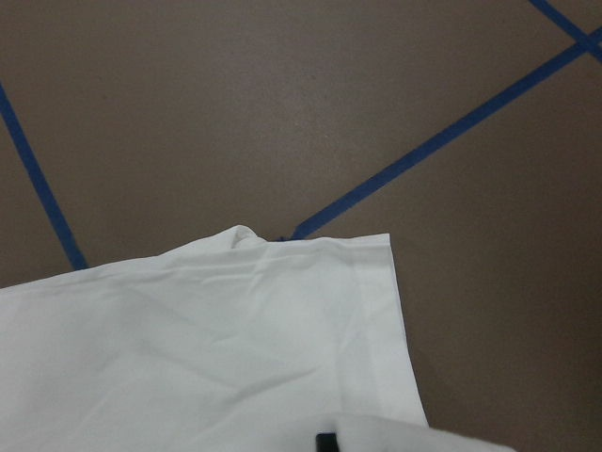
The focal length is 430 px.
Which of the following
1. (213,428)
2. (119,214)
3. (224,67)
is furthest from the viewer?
(224,67)

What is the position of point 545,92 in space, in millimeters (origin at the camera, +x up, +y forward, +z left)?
(94, 311, -174)

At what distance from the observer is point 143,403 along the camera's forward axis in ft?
0.85

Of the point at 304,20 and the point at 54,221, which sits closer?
the point at 54,221

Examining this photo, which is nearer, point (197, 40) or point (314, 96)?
point (314, 96)

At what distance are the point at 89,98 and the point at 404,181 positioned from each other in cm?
25.7

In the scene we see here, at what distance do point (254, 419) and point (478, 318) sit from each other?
14.5 centimetres

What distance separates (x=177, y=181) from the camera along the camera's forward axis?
0.32 metres

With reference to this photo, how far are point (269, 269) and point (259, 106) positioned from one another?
0.422 feet

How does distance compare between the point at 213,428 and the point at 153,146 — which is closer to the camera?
the point at 213,428

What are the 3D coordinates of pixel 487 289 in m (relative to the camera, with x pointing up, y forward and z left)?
(-0.040, 0.267, -0.114)

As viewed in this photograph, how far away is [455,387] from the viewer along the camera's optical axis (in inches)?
9.86

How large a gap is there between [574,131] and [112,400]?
348 mm

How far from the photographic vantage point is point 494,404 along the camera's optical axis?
24.6 centimetres

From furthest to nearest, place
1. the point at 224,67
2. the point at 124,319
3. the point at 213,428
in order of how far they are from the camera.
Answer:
the point at 224,67
the point at 124,319
the point at 213,428

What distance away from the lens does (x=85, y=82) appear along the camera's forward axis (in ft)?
1.17

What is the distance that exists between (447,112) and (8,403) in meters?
0.35

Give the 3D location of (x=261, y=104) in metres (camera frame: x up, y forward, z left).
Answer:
(0.092, 0.330, 0.031)

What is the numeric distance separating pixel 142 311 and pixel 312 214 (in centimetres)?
12.8

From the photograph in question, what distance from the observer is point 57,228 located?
31.2cm

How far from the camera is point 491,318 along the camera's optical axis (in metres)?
0.26

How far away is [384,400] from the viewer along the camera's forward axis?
0.25m

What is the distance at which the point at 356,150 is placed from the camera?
30.9 centimetres
